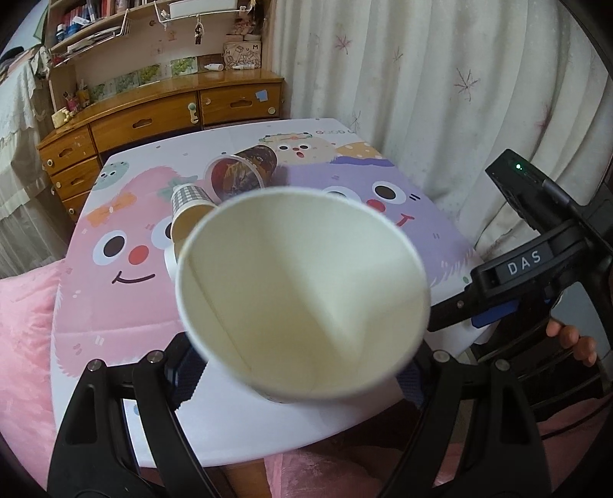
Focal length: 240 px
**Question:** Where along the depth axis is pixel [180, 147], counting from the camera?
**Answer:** about 19 in

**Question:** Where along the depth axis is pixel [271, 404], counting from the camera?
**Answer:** about 7 in

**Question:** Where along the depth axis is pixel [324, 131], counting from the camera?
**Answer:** about 23 in

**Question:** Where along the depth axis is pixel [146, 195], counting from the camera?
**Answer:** about 14 in

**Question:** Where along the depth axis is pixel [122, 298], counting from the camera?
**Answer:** about 9 in

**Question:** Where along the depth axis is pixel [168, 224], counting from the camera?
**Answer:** about 13 in

